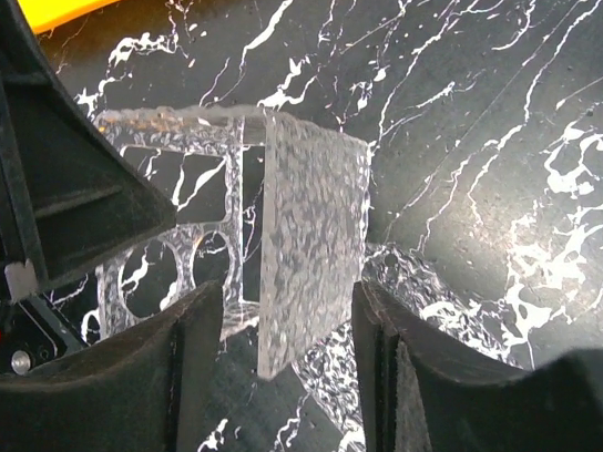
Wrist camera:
Operator: Give the depth of the surface at (455, 247) relative to the camera.
Robot: 0.27 m
Operator: How far apart, point to point, are the surface at (93, 279) and the surface at (492, 119)?
Robot: 0.32 m
Operator: What's farther from the viewpoint: the surface at (177, 23) or the surface at (492, 119)?
Robot: the surface at (177, 23)
Operator: Taking the surface at (65, 192) as the reference, how far behind it is the surface at (571, 232) in depth?
Robot: 0.11 m
Operator: dist the surface at (65, 192) to the surface at (455, 247)?
Robot: 0.22 m
Operator: From where this photo was taken, how far away is the surface at (93, 279)?
Robot: 0.36 m
